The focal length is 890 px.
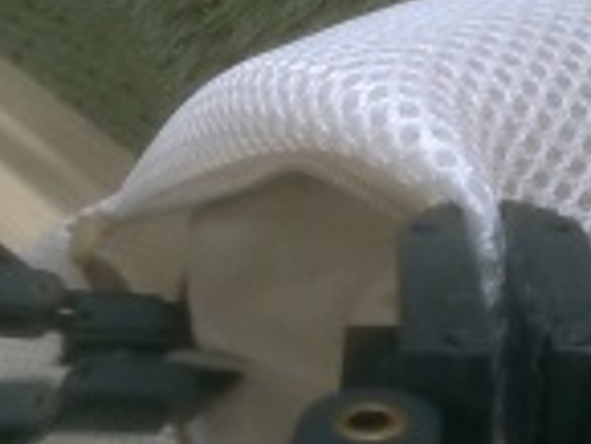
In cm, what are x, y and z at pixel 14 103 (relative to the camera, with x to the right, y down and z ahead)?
(-11.4, -4.9, 38.0)

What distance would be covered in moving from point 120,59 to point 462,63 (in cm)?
15.9

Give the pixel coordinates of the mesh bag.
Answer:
[397, 112]

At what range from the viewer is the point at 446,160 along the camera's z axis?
0.11m

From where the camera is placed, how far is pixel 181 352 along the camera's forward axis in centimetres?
22.9

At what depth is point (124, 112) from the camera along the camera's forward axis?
32.2 cm

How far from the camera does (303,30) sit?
310 mm

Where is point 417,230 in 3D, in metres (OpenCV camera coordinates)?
(0.014, 0.001, 0.098)

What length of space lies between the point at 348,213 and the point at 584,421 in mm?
74

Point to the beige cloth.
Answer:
[275,279]

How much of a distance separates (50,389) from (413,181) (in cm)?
13.3

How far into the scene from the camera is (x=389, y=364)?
85mm

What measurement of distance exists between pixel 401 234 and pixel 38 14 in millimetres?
244

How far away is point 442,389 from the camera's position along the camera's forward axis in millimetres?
77

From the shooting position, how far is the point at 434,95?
129mm

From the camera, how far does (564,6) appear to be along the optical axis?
6.62 inches
